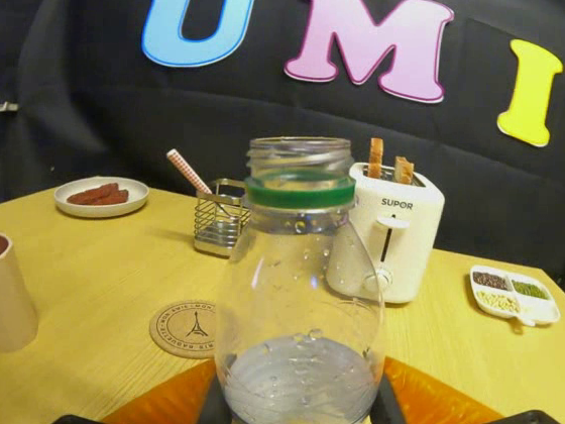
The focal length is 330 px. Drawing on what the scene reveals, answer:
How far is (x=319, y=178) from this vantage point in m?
0.089

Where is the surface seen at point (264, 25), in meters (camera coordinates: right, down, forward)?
(-0.045, -0.456, 0.600)

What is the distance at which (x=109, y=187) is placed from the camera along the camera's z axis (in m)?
0.626

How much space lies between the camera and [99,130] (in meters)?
0.779

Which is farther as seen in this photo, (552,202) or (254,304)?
(552,202)

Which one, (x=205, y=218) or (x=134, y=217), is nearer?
(x=205, y=218)

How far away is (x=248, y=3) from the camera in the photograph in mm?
591

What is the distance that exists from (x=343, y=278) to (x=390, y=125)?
59.6cm

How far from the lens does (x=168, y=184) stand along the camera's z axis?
2.472 ft

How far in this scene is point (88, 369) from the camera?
0.679 feet

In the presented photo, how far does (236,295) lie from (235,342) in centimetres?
1.8

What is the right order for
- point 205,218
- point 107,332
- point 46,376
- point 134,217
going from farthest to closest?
point 134,217 → point 205,218 → point 107,332 → point 46,376

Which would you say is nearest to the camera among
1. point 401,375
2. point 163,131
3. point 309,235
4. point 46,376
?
point 309,235

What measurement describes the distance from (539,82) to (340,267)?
786 millimetres

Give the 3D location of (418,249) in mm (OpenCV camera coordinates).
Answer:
(152, 48, 347)

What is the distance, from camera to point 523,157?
0.574 meters

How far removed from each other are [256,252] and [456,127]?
2.122 feet

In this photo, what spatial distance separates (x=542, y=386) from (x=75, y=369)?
444mm

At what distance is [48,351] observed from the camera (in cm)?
21.1

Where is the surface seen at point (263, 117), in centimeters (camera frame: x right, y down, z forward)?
(-4.0, -22.2, 65.2)

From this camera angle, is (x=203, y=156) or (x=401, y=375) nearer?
(x=401, y=375)

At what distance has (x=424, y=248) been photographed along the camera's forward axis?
34.7 centimetres

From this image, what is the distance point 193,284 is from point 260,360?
29.9cm
